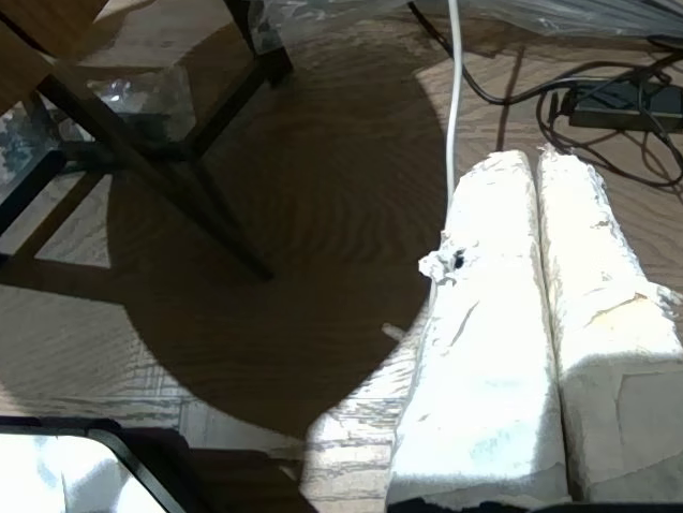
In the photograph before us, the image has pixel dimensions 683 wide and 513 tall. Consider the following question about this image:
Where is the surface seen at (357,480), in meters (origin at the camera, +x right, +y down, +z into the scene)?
(0.017, 0.204, 0.645)

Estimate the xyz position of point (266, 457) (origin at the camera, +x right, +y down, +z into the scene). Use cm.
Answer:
(-6.6, 18.5, 66.4)

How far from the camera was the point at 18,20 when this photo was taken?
26.9 cm

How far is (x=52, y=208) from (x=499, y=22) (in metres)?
0.51

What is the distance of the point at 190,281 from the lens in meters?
0.72

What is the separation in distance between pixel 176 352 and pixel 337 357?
155 mm

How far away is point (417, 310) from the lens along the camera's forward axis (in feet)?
2.22

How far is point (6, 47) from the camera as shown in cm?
27.3

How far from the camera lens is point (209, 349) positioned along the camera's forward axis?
2.292 ft

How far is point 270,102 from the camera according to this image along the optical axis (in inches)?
29.52

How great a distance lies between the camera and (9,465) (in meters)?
0.44

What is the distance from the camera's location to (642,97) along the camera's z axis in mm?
660

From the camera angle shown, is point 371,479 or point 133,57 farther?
point 133,57

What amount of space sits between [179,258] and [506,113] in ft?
1.20

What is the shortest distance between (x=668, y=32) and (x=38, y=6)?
0.60 metres

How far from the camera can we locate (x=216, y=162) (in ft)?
2.44

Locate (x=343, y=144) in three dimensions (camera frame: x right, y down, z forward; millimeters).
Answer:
(3, -116, 724)

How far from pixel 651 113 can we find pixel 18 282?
2.157ft

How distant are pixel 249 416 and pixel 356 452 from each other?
0.350 feet
